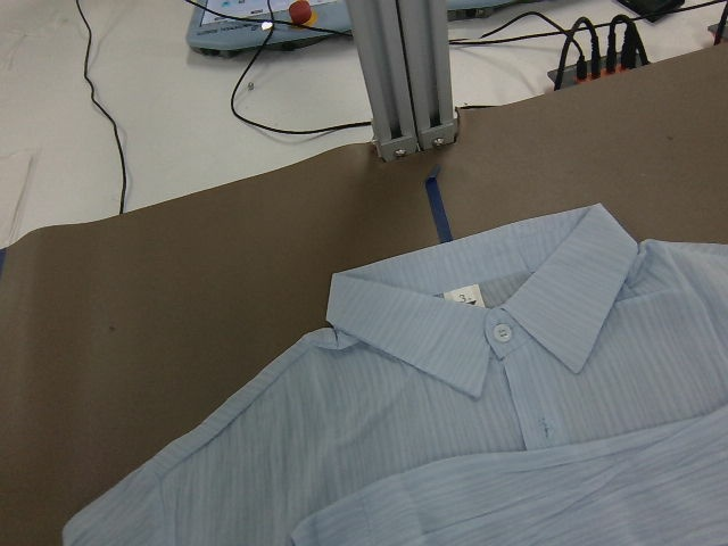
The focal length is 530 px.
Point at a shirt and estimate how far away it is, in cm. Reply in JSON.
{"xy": [595, 340], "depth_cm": 34.4}
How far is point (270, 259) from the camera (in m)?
0.43
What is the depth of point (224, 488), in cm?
34.6
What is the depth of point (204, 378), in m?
0.39
